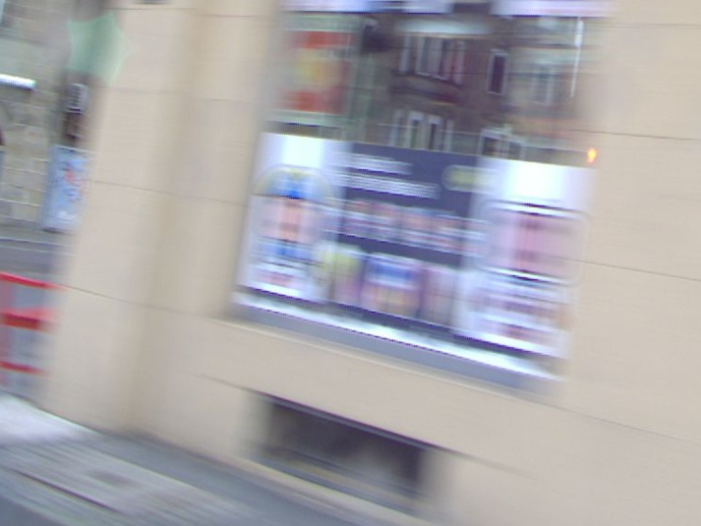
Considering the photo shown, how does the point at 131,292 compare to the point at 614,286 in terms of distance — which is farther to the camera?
the point at 131,292

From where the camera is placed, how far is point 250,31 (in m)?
5.49

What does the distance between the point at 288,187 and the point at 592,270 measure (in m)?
2.07

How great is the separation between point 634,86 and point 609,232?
0.61 m

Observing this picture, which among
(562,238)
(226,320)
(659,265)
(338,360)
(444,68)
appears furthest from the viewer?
(444,68)

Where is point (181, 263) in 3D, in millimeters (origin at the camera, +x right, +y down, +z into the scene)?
(-917, 1, 5686)

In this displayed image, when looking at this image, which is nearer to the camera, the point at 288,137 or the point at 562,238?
the point at 562,238

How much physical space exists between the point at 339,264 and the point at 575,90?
1.57m

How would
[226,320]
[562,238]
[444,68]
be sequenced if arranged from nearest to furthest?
[562,238], [226,320], [444,68]

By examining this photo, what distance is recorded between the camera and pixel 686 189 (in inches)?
148

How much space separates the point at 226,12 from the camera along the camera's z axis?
18.5 feet

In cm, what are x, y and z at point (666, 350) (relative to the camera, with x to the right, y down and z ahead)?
(126, 34, 375)

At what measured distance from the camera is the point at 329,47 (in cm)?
541

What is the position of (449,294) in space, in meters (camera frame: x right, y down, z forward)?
(0.49, 0.15, 4.72)

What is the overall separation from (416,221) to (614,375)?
1.40 meters

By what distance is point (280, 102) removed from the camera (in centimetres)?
559

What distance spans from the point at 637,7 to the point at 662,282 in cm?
113

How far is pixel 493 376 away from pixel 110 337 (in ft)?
7.66

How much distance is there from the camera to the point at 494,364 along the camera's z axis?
4.53 m

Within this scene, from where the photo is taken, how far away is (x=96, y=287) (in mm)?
5863

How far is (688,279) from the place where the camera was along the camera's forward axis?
3729mm

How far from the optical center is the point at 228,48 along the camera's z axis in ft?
18.4

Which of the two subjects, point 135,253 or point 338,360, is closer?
point 338,360
